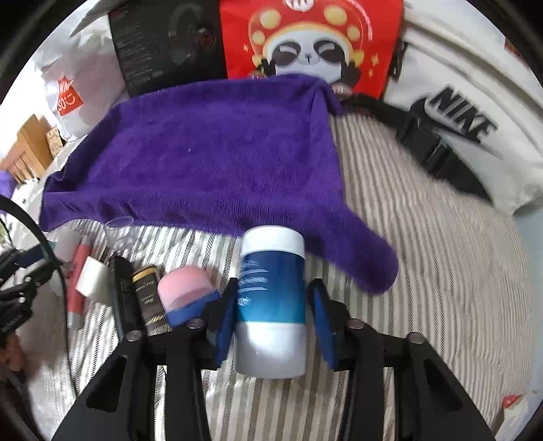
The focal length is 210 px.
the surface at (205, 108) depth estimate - 23.5 cm
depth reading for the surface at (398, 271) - 12.9 cm
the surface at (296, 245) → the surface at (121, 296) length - 11.7 cm
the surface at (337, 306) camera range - 8.8 cm
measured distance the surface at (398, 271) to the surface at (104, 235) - 24.9 cm
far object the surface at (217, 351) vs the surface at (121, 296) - the surface at (121, 296)
